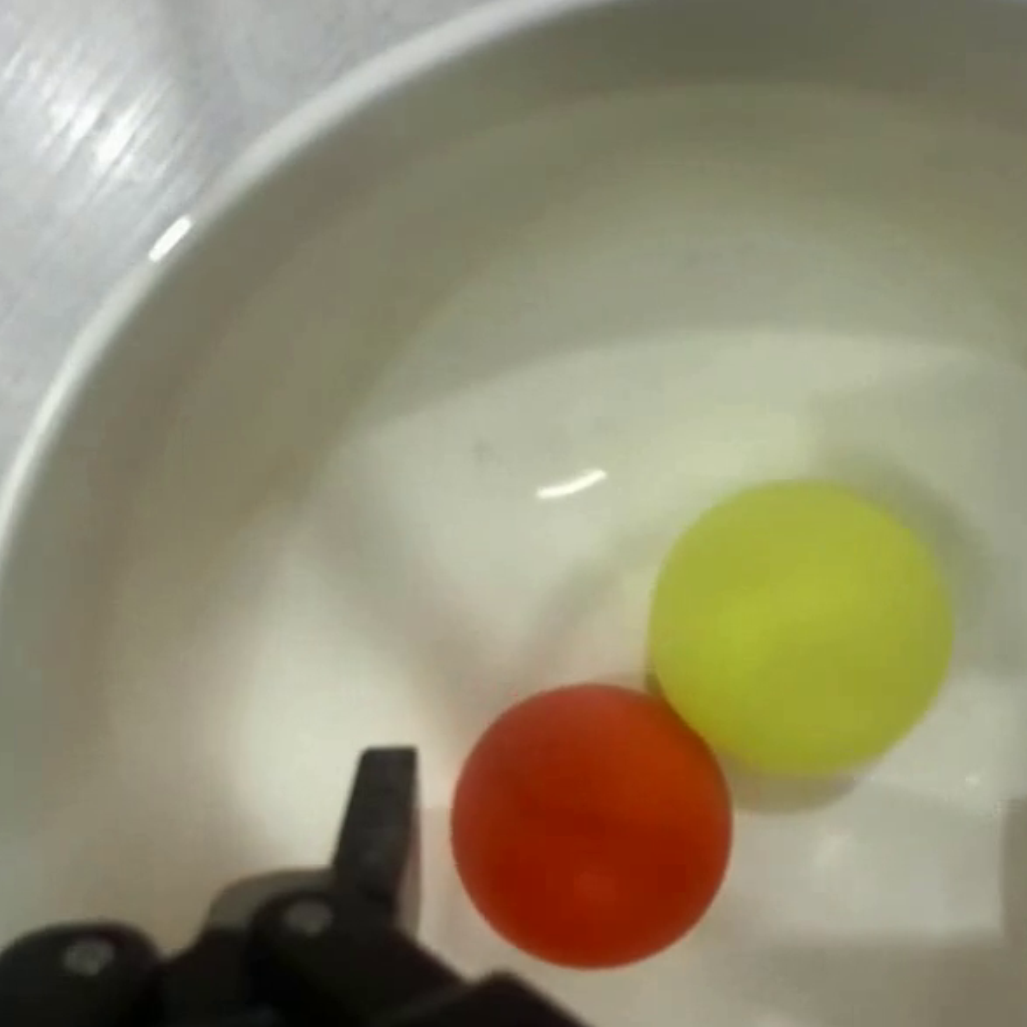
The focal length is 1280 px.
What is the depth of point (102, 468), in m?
0.141
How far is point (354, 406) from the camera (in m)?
0.177
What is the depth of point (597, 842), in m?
0.170
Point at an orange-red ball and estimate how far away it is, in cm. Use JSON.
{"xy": [588, 826], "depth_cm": 17.0}
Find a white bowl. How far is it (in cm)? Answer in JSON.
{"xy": [158, 329], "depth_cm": 13.4}
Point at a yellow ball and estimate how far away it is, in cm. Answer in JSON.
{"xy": [803, 628], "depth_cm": 16.3}
